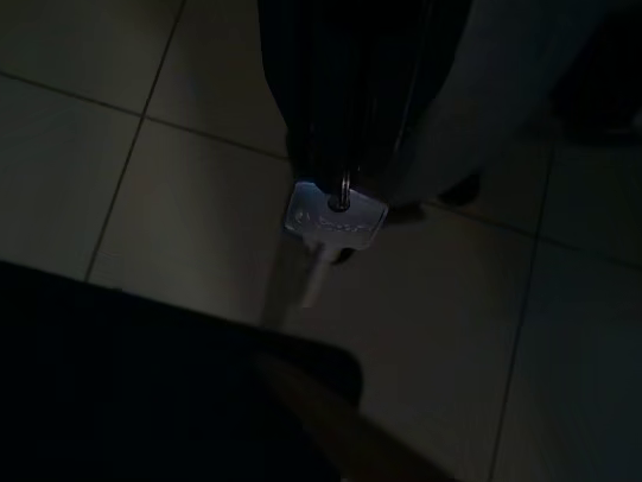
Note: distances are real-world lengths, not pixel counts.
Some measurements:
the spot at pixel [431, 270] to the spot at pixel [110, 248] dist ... 429 millimetres
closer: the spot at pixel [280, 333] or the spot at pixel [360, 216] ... the spot at pixel [360, 216]
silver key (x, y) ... [332, 224]
